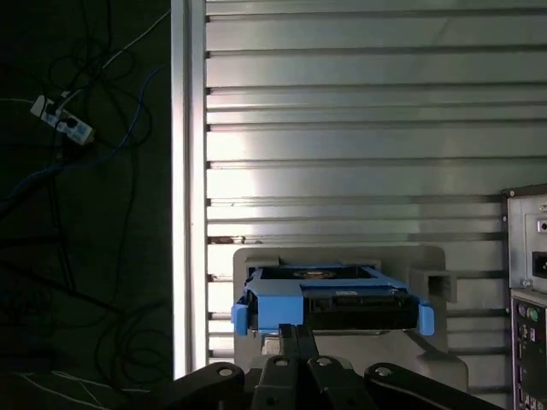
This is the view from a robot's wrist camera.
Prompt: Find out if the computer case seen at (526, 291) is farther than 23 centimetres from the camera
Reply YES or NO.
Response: YES.

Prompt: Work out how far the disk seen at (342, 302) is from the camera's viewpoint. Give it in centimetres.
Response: Looks like 20.1 centimetres.

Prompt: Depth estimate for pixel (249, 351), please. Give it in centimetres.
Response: About 34.3 centimetres from the camera.

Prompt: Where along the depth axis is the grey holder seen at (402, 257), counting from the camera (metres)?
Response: Maybe 0.348 metres.

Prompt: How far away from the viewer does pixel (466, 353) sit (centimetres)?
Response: Somewhere near 34.9 centimetres.

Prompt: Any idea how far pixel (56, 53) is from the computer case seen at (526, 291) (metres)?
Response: Around 1.511 metres.

